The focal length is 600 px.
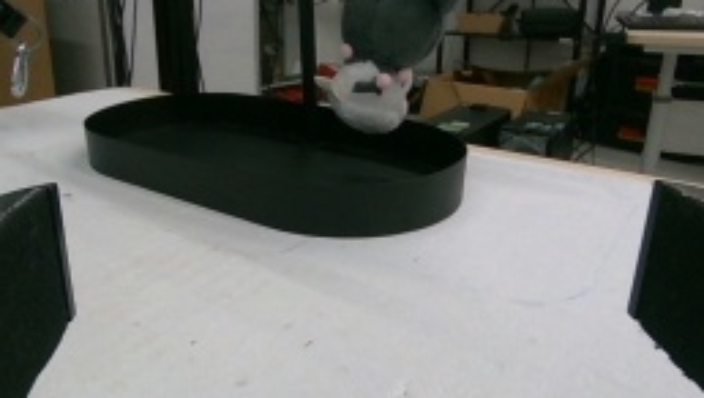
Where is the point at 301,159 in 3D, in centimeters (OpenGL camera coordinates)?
(-3.8, 3.0, -44.1)

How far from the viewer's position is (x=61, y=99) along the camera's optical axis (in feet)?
2.105

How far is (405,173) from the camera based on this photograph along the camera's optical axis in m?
0.417

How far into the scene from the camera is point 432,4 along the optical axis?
0.376 meters

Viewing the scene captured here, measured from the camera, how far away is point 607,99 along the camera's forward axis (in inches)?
103.39

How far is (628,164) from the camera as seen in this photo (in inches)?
97.63

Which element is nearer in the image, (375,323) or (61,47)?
(375,323)

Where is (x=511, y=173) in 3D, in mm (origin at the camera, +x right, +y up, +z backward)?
(109, 18, -427)

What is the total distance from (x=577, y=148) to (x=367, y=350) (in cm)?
255.7

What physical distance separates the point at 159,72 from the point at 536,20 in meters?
1.962

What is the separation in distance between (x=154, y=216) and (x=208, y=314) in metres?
0.117

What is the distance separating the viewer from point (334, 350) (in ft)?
0.738

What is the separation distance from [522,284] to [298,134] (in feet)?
0.833

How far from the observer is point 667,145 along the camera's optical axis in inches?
67.84

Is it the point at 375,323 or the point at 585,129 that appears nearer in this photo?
the point at 375,323

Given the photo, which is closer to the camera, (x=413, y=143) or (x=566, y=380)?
(x=566, y=380)

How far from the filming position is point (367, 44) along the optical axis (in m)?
0.390
